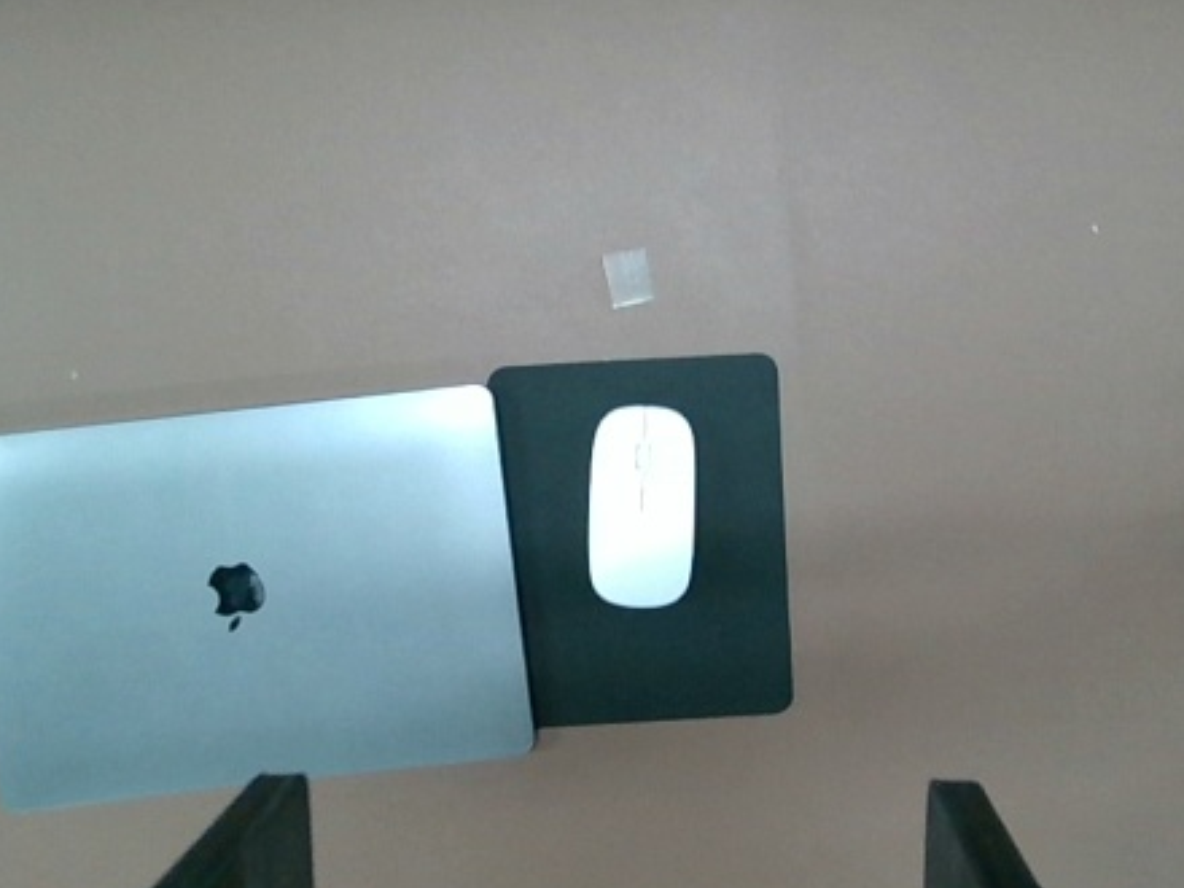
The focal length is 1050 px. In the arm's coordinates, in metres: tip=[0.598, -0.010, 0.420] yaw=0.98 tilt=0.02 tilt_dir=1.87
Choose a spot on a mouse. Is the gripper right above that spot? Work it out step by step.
Mouse: pixel (644, 445)
Spot straight below the gripper: (662, 464)
Gap right in the picture ~ -0.010 m
Gap up in the picture ~ 0.010 m
Picture right, in the arm's axes = (cos(yaw), sin(yaw)) = (cos(0.98), sin(0.98)) = (0.557, 0.830)
Picture up, in the arm's axes = (-sin(yaw), cos(yaw)) = (-0.830, 0.557)
Move = gap right * picture right + gap up * picture up = -0.010 * (0.557, 0.830) + 0.010 * (-0.830, 0.557) = (-0.014, -0.003) m
Goal = tip + move = (0.598, -0.010) + (-0.014, -0.003) = (0.584, -0.013) m
Length of the move = sqrt((-0.014)**2 + (-0.003)**2) = 0.014 m
Lined up (within 0.02 m)? 0.014 < 0.02, so yes
